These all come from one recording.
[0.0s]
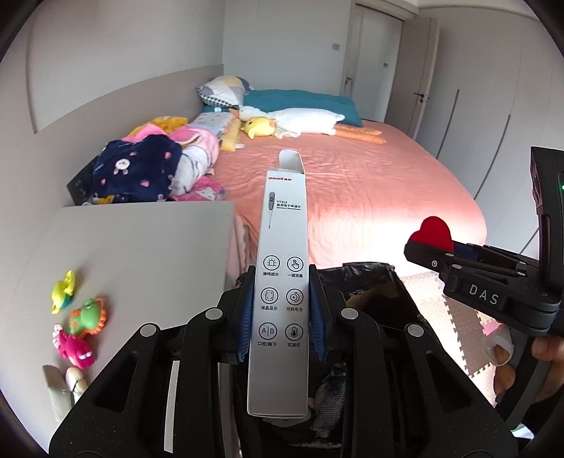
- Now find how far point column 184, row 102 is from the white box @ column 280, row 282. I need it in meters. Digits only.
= 1.496
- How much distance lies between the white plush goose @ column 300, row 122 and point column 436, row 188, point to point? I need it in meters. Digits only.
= 0.988
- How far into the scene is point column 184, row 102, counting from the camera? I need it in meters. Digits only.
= 1.163
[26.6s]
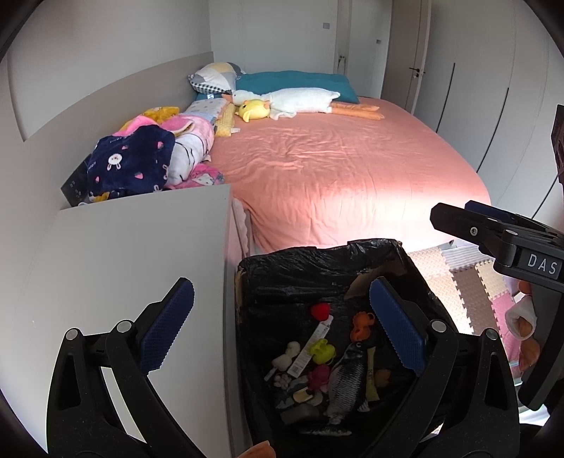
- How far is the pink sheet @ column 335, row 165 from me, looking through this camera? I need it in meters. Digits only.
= 0.923
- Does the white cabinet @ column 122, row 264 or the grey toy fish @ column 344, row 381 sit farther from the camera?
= grey toy fish
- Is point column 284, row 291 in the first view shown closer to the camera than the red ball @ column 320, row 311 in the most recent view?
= Yes.
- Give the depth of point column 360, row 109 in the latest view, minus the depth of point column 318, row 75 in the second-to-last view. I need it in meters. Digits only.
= -0.954
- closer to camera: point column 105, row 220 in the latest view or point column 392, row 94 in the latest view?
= point column 105, row 220 in the latest view
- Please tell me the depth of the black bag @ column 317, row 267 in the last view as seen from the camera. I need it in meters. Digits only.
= 0.388
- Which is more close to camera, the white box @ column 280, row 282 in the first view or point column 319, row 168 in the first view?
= white box @ column 280, row 282 in the first view
